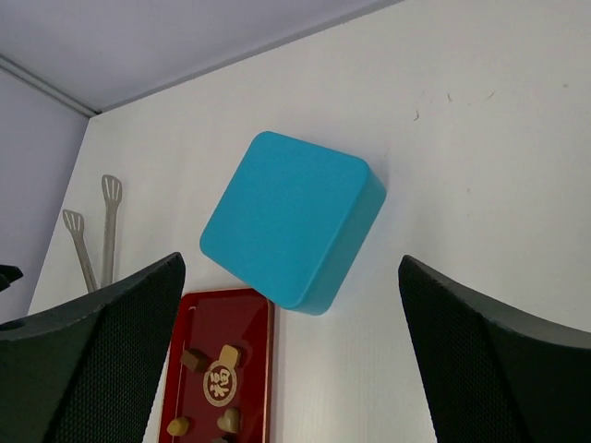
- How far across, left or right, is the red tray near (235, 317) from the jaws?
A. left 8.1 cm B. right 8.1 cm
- A
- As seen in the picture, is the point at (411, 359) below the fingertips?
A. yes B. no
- A
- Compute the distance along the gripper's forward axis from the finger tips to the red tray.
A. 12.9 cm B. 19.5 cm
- A
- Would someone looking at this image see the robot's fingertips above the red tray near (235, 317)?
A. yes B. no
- A
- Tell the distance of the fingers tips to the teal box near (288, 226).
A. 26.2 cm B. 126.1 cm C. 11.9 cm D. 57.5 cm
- A
